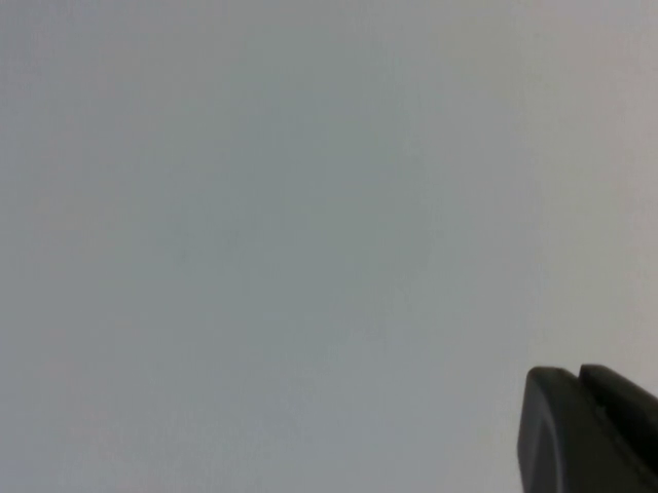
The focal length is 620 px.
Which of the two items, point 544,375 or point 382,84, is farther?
point 382,84

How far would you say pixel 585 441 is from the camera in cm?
8.3

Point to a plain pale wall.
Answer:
(288, 226)

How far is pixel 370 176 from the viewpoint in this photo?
0.409 metres

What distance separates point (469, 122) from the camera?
0.406 metres

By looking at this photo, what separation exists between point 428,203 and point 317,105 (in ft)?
0.321

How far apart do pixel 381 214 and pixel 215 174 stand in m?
0.114

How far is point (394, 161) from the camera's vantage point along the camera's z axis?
408 mm

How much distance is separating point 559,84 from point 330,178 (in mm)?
159

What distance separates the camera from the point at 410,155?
0.407 meters

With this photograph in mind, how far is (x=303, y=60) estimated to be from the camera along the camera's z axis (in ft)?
1.344

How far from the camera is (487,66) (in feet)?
1.327

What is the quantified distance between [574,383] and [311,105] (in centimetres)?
33.5

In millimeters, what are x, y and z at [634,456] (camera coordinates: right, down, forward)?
(40, 26, 80)

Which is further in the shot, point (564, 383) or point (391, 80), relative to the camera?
point (391, 80)

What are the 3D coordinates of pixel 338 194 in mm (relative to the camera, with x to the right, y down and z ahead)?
(9, -40, 410)

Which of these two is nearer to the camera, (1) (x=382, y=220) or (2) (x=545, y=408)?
(2) (x=545, y=408)

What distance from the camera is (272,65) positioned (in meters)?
0.410
